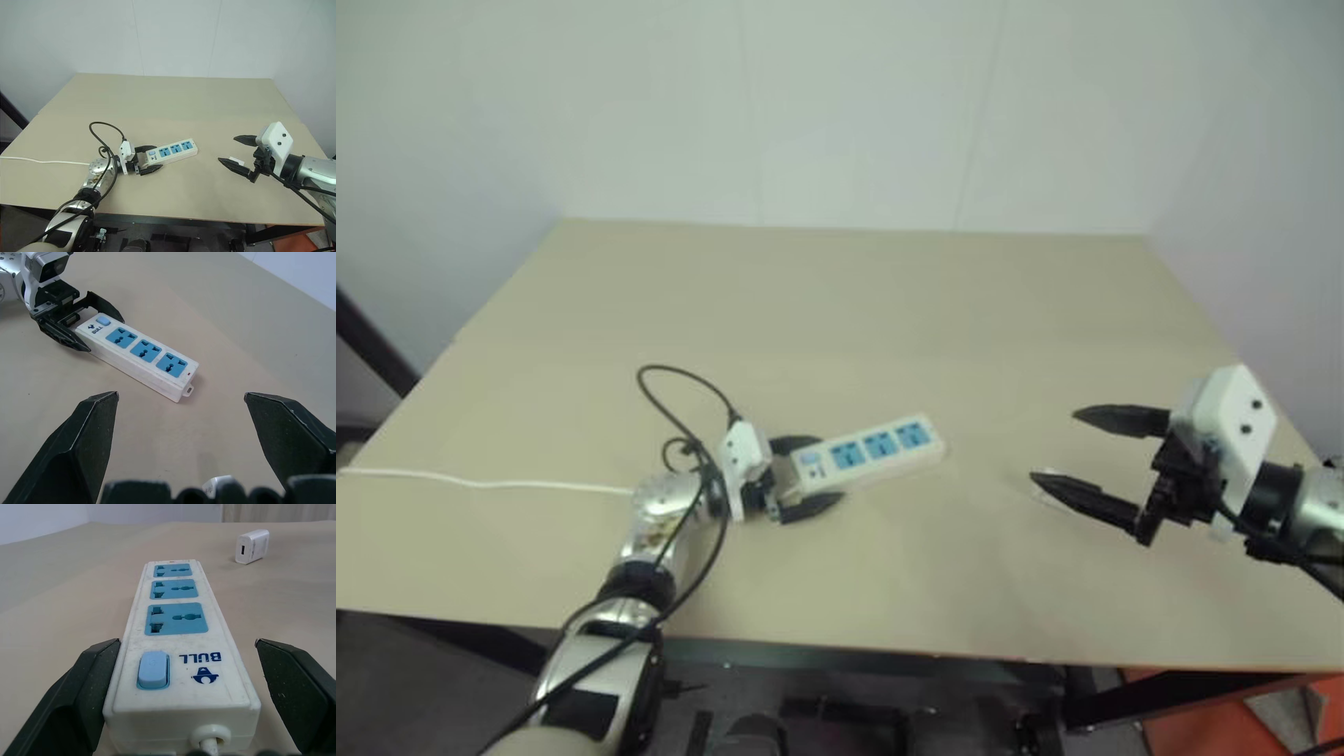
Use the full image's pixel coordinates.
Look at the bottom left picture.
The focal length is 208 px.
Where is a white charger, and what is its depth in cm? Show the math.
Pixel: (252, 546)
Endpoints: (250, 563), (254, 531)
Size in pixels = √((254 - 250)² + (563 - 531)²) = 32 px
Real size ≈ 4.3 cm
Distance from the camera = focal length × real size / size in pixels = 208 × 4.3 / 32 = 27.9 cm
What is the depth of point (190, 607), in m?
0.122
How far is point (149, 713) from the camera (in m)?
0.067
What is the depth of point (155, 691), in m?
0.072
